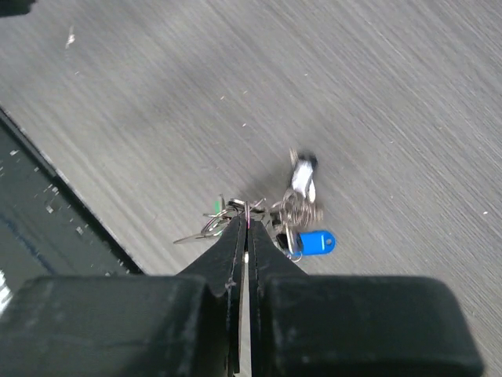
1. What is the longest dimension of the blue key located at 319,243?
33 mm
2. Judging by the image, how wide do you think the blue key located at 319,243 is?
23 mm
